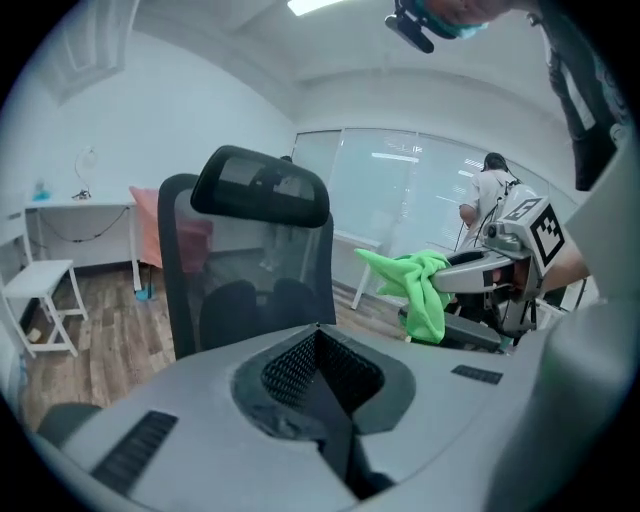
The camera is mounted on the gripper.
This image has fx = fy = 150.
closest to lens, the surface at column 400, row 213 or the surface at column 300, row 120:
surface at column 400, row 213
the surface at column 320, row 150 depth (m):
2.21
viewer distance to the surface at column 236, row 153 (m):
0.29
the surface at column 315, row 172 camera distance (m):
2.30
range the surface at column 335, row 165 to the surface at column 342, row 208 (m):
0.69
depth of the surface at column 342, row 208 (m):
2.12
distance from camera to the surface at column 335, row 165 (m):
2.09
